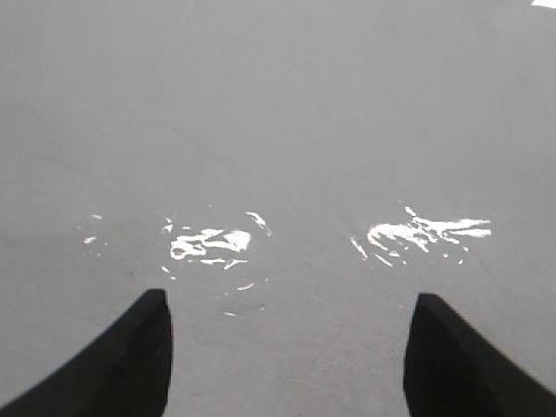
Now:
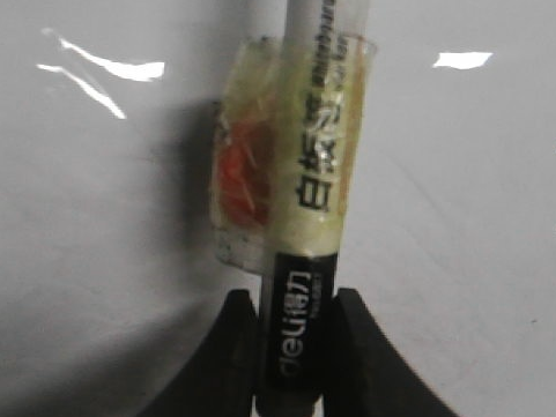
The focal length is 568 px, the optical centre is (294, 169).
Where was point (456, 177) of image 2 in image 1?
[504, 266]
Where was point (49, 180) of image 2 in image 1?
[318, 255]
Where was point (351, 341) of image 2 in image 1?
on the gripper
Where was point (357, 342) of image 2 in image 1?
on the gripper
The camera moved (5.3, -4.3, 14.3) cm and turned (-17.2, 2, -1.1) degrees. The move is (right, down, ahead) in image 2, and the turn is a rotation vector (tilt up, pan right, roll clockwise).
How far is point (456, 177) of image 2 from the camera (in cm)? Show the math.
Match in image 1: (504, 266)
Lens distortion: small
Corrected for the turn = (504, 266) rotated by (17.2, -2, 1.1) degrees = (480, 98)
Shift in y = 98 − 177 = -79 px
Pixels from centre = 98 − 169 = -71 px
Depth = (focal length × move down − pixels from centre × move ahead) / shift = (568 × (-4.3) − (-71) × 14.3) / (-79) = (-2442.4 − (-1015.3)) / (-79) = -1427.1 / (-79) = 18.1 cm
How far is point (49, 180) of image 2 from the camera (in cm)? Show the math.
Match in image 1: (318, 255)
Lens distortion: small
Corrected for the turn = (318, 255) rotated by (17.2, -2, 1.1) degrees = (298, 83)
Shift in x = 298 − 49 = 249 px
Pixels from centre = 298 − 294 = 4 px
Depth = (focal length × move right − pixels from centre × move ahead) / shift = (568 × 5.3 − 4 × 14.3) / 249 = (3010.4 − 57.2) / 249 = 2953.2 / 249 = 11.9 cm
